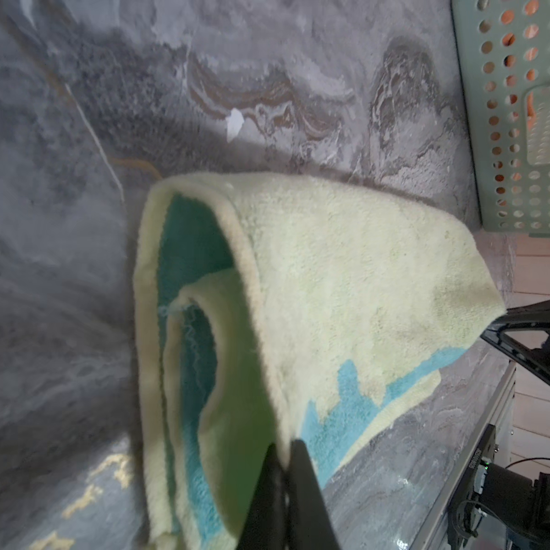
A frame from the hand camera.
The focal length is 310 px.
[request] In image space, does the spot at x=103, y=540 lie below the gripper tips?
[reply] yes
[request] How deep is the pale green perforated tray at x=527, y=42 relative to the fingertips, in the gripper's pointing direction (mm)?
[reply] ~227 mm
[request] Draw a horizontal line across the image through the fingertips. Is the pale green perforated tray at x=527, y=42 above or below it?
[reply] above
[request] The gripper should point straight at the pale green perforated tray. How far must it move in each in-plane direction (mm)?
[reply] right by 190 mm, then up by 136 mm
